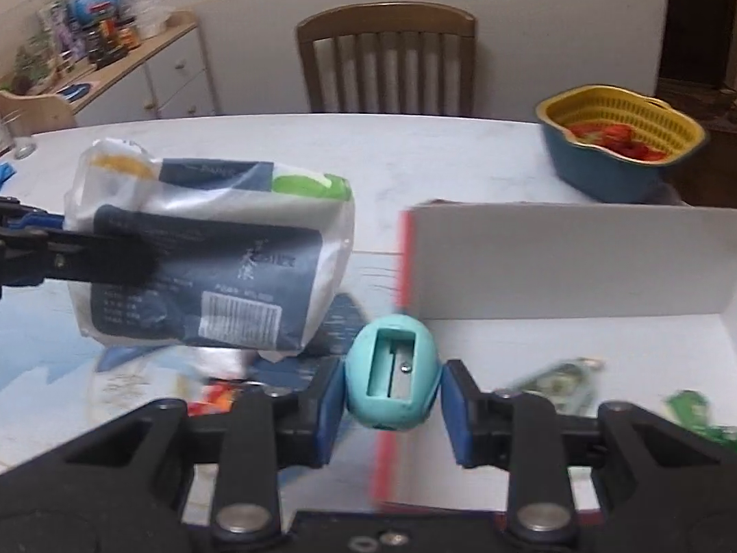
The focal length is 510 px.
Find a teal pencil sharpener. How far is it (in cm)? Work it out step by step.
Pixel: (393, 370)
Opposite edges: (392, 315), (392, 429)
Apparent size = 429 - 315 = 114 px
Physical size ≈ 3.1 cm
Depth = focal length × physical size / apparent size = 510 × 3.1 / 114 = 13.9 cm
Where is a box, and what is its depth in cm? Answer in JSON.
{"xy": [686, 299], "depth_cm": 38.0}
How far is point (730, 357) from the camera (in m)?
0.353
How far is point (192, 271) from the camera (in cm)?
17.9
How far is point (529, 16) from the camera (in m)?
1.204
